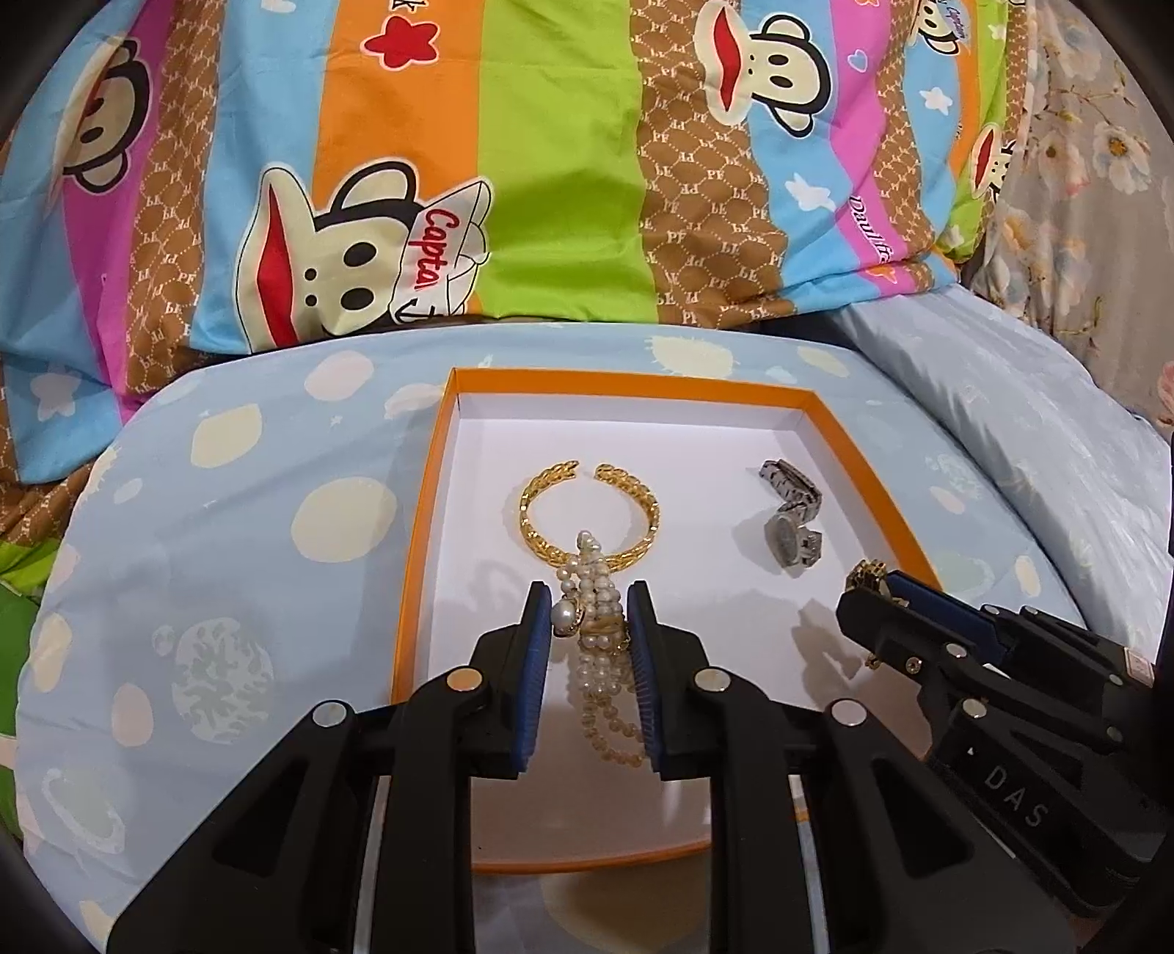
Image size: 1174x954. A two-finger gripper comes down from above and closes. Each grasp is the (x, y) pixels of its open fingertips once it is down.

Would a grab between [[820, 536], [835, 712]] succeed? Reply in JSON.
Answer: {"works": false, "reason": "slips"}

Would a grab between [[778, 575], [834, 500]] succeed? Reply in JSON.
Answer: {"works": false, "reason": "blocked"}

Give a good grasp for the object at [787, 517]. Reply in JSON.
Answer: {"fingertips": [[758, 578], [832, 534]]}

